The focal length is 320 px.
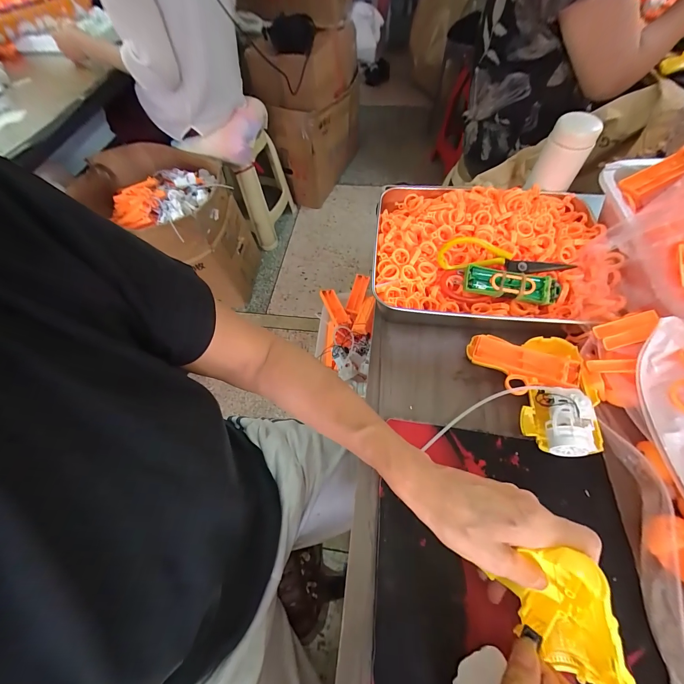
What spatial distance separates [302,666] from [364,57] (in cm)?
232.2

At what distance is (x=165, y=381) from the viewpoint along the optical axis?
226mm

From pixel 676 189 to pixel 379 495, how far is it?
45.5 cm

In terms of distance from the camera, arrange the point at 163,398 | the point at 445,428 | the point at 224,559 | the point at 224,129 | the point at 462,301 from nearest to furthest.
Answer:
the point at 163,398 < the point at 224,559 < the point at 445,428 < the point at 462,301 < the point at 224,129

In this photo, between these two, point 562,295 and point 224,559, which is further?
point 562,295

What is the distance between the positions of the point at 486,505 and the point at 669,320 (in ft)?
0.859

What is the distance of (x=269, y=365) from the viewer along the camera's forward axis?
1.084 feet

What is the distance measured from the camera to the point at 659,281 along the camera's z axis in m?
0.338

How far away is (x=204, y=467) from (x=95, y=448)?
82 millimetres

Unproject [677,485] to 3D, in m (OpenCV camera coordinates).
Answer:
(0.327, 0.140, 0.309)

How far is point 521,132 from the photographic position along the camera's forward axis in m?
0.812

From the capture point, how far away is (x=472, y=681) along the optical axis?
0.244 metres

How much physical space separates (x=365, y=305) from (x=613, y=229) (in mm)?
409

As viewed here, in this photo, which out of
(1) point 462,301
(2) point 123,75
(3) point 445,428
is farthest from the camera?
(2) point 123,75

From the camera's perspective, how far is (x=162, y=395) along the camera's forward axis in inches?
8.74

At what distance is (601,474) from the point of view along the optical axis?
329 mm

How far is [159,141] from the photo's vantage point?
1.186 meters

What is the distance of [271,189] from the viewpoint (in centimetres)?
154.5

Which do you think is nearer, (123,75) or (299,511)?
(299,511)

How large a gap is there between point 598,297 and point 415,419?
0.264 m

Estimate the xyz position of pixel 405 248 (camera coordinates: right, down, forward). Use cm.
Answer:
(8.8, -12.9, 43.9)

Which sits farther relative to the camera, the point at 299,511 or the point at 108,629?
the point at 299,511

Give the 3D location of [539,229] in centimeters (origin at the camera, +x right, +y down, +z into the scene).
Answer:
(27.5, -15.6, 44.2)
